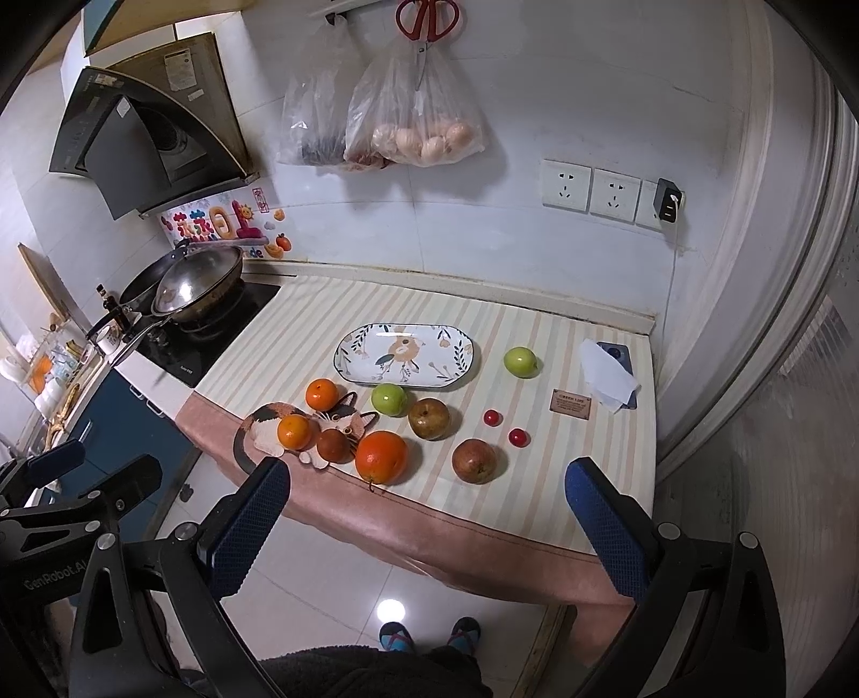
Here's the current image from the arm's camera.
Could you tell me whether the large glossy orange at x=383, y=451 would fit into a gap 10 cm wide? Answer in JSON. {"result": true}
